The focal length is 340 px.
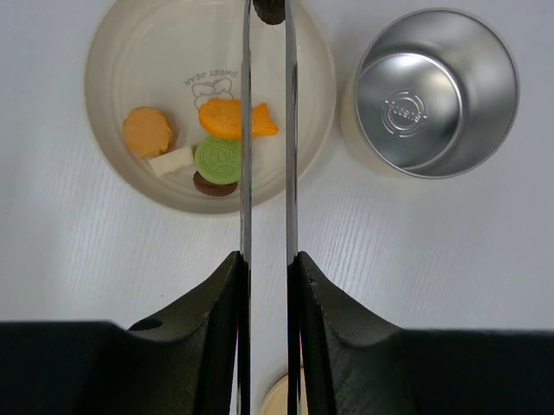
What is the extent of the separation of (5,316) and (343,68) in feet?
1.213

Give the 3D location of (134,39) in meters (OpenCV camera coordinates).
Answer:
(-0.116, -0.140, 0.274)

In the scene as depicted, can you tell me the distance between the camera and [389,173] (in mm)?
268

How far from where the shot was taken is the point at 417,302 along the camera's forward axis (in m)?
0.309

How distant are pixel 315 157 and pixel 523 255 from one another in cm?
21.6

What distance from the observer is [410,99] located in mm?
288

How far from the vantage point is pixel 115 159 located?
0.886ft

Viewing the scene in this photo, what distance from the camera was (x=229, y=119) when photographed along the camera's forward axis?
265 millimetres

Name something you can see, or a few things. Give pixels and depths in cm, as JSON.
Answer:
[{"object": "orange disc", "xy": [147, 130], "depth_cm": 27.0}, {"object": "cream plate", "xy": [103, 60], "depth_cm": 26.8}, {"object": "lunch box", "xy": [435, 91], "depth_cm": 28.5}, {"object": "green disc", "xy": [216, 159], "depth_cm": 27.1}]

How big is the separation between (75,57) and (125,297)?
211mm

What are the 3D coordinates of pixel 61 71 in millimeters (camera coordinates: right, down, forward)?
(-182, -118, 283)

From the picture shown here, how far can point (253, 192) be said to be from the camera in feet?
0.941

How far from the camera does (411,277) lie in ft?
1.006

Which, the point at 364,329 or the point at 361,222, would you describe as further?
the point at 361,222

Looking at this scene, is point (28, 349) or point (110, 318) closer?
point (28, 349)

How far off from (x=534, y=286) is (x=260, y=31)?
33.5 centimetres

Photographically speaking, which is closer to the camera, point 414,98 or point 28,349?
point 28,349

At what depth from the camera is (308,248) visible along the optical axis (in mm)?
302
